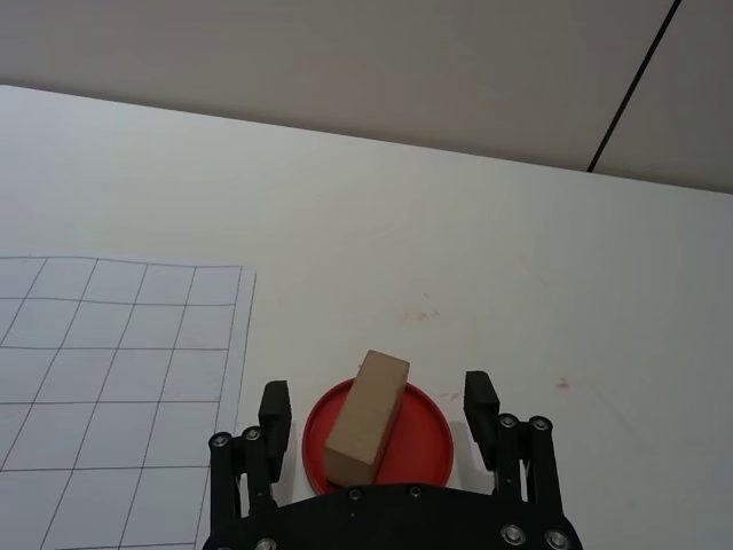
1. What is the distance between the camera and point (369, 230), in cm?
30.2 cm.
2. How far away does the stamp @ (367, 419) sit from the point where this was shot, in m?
0.170 m.
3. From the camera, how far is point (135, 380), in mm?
216 mm.
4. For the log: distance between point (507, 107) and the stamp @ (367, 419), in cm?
30.5 cm.
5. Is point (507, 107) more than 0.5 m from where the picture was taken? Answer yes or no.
No.
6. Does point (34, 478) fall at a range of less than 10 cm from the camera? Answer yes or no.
No.
